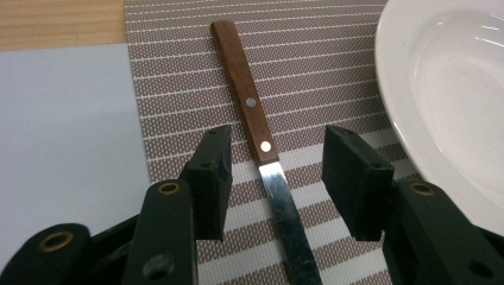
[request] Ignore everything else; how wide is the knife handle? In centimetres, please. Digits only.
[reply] 1.4
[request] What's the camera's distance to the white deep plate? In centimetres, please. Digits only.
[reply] 19.0
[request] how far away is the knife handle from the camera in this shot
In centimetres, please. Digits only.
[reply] 16.5
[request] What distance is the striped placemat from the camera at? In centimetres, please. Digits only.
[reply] 19.2
